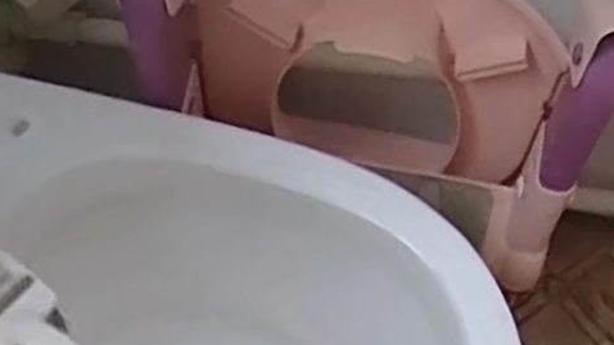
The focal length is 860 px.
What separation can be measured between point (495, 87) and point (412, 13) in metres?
0.09

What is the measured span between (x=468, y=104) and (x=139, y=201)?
10.46 inches

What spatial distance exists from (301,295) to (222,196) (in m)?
0.10

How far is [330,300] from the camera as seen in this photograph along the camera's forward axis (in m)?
0.65

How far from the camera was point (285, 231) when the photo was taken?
2.163 ft

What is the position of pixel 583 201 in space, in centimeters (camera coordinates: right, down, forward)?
(28.0, 3.0, 85.0)

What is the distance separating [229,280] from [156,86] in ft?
0.55

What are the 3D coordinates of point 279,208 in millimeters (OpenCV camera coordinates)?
(-21, 27, 657)

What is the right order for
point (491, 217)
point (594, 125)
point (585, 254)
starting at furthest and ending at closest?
point (585, 254)
point (491, 217)
point (594, 125)

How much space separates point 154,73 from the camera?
0.58 m

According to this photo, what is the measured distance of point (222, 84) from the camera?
703 mm

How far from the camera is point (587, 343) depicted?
912mm

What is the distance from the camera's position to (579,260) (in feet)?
3.11

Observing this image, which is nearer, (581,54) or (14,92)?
(581,54)

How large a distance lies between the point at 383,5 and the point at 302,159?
12.7cm

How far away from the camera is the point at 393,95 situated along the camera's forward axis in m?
0.83

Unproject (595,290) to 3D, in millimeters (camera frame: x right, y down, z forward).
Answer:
(321, 132, 935)

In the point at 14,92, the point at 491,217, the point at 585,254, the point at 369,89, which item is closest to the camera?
the point at 14,92

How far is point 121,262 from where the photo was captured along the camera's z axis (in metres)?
0.67

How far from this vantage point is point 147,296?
675 millimetres

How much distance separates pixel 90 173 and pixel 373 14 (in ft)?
0.80

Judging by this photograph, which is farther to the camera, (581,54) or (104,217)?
(104,217)
